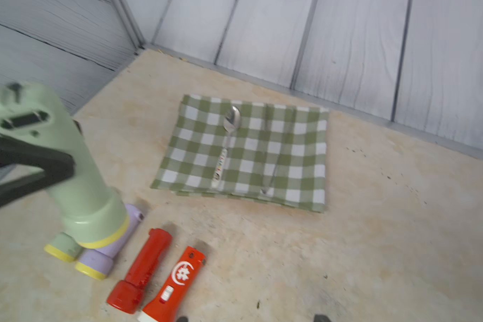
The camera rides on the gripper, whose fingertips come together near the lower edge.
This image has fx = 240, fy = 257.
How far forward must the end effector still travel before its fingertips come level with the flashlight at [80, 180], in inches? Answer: 3.3 inches.
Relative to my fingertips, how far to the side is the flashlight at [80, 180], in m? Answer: Left by 0.121 metres.
